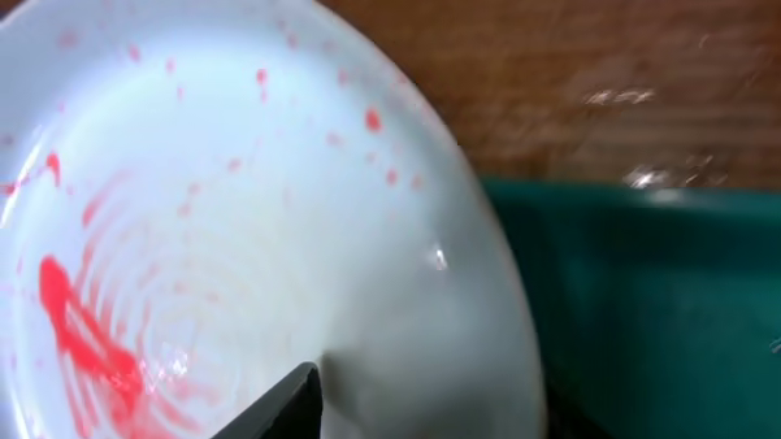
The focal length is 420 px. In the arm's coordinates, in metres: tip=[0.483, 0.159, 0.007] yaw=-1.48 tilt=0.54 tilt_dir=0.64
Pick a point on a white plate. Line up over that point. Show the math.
White plate: pixel (247, 222)
Going straight down, the gripper lands at: (411, 386)
Error right in the picture ≈ -0.044 m
Error up in the picture ≈ 0.037 m
Picture right, in the arm's axes = (cos(yaw), sin(yaw)) = (cos(-1.48), sin(-1.48)) = (0.091, -0.996)
Picture up, in the arm's axes = (-sin(yaw), cos(yaw)) = (0.996, 0.091)
Move = error right × picture right + error up × picture up = -0.044 × (0.091, -0.996) + 0.037 × (0.996, 0.091) = (0.033, 0.047) m
Target = tip + move = (0.483, 0.159) + (0.033, 0.047) = (0.516, 0.206) m
Distance to move = √(0.033² + 0.047²) = 0.057 m
Lined up before moving (within 0.02 m)? 0.057 ≥ 0.02, so no
